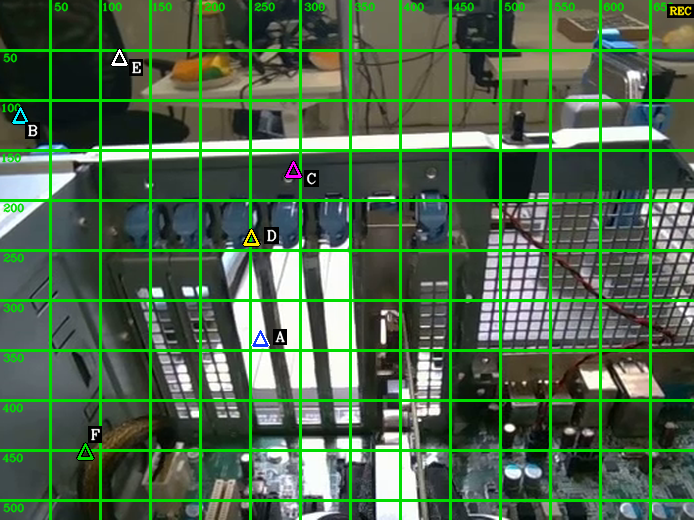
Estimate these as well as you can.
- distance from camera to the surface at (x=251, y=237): 218 mm
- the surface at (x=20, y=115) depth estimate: 3337 mm
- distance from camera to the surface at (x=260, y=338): 360 mm
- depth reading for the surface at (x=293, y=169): 213 mm
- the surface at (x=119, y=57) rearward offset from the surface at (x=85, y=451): 2118 mm
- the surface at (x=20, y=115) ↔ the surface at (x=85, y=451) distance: 3821 mm
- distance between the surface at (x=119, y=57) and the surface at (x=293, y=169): 2466 mm
